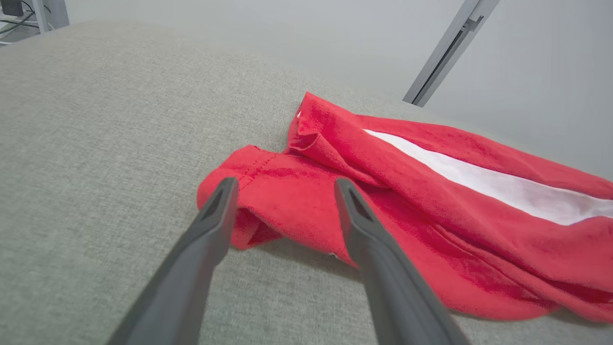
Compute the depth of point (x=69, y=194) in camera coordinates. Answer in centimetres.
13.2 cm

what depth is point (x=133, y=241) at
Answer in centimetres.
12.7 cm

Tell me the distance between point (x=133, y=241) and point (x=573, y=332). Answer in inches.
11.4 in

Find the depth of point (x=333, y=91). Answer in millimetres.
332 mm

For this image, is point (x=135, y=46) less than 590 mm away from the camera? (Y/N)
Y

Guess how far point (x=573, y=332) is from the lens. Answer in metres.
0.175 m

